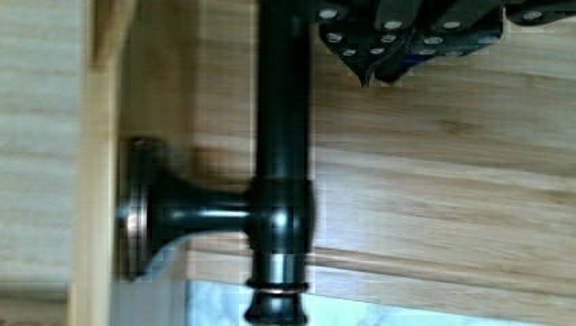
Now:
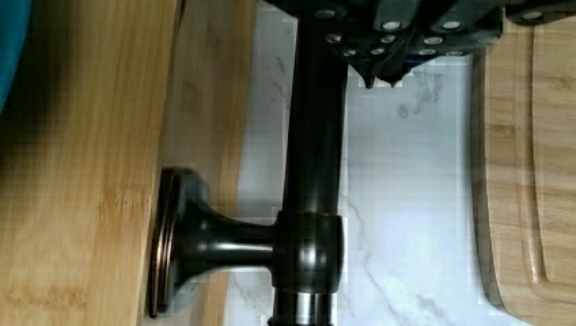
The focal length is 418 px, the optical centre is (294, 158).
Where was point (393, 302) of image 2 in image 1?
out of view
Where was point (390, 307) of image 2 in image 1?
out of view
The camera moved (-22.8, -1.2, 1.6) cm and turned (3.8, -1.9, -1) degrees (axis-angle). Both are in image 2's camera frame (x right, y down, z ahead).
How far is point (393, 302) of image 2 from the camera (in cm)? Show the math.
Match in image 1: out of view, so can't triangulate
Depth ≈ 21.1 cm
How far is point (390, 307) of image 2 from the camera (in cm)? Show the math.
Match in image 1: out of view, so can't triangulate
Depth ≈ 21.1 cm
